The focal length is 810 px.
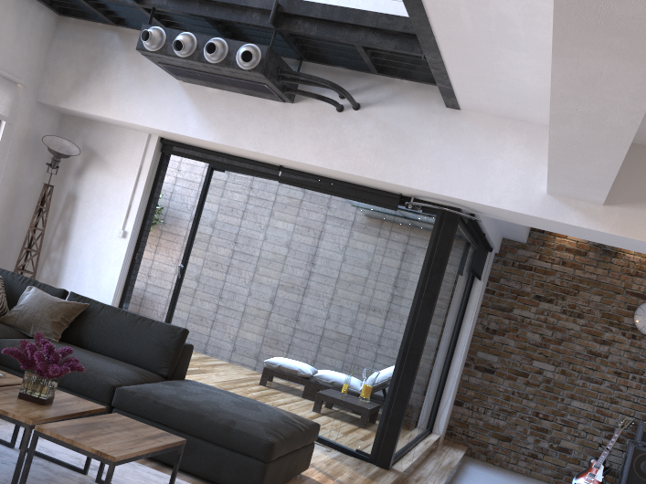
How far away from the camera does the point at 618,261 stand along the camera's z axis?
8.81 m

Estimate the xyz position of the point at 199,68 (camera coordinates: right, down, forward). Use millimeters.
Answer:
(-877, -1236, 5733)

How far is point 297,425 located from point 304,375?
174 cm

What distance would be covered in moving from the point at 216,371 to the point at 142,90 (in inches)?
99.0

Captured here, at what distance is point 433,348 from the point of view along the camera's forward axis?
23.5 feet

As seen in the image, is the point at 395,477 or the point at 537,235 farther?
the point at 537,235

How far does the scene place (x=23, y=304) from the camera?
214 inches

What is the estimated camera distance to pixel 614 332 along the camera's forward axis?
8738 millimetres

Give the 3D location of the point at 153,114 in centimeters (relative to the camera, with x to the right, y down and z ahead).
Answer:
(-135, -101, 640)

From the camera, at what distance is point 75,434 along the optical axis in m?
3.33

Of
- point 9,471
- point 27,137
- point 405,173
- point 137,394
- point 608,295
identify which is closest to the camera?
point 9,471

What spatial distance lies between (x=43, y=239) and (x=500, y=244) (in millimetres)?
4855

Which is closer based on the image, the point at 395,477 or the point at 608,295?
the point at 395,477

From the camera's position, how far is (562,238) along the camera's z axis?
8984 millimetres

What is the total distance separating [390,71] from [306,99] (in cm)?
66

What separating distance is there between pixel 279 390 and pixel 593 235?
2.79 meters

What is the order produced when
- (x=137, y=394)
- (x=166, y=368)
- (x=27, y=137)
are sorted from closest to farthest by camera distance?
1. (x=137, y=394)
2. (x=166, y=368)
3. (x=27, y=137)

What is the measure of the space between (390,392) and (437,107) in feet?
7.10

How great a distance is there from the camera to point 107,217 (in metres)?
6.85

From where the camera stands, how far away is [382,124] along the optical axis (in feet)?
19.4

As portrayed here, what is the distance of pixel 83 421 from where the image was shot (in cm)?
357

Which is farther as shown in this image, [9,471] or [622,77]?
[9,471]

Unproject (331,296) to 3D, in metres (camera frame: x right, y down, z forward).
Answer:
(0.07, 0.45, 6.67)
